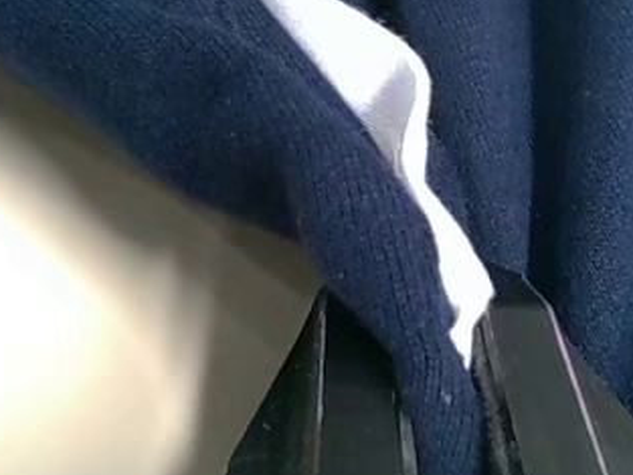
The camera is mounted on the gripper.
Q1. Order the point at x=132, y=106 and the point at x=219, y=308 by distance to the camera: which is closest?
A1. the point at x=132, y=106

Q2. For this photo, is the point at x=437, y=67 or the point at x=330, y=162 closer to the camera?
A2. the point at x=330, y=162

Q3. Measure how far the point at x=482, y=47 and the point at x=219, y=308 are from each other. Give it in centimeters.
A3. 4.7cm

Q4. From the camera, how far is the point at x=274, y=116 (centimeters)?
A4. 7.5cm

